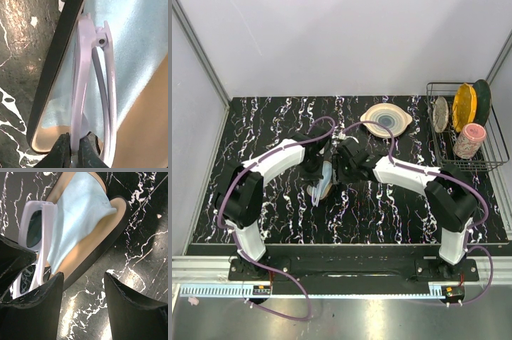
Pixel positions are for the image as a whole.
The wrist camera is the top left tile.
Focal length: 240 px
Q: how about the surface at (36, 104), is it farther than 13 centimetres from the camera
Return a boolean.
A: true
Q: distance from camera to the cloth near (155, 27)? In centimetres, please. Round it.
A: 14 centimetres
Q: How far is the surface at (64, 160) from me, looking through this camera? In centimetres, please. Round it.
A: 10 centimetres
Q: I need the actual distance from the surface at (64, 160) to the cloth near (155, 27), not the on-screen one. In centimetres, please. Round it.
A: 9 centimetres
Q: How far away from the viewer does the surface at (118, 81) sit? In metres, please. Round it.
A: 0.16 metres
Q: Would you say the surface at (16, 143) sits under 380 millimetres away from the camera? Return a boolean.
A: true
